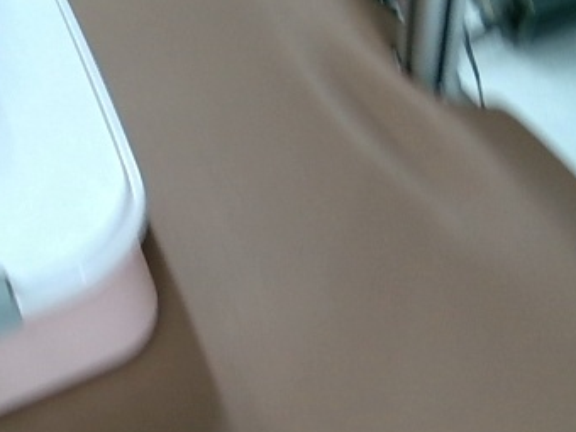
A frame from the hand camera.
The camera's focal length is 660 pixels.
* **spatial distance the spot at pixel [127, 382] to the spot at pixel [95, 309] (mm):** 94
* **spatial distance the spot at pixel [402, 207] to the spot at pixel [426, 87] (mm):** 122
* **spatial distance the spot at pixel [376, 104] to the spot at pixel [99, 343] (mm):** 329
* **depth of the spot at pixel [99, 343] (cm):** 42.9
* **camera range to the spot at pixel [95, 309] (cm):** 39.5
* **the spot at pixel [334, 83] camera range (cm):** 63.0
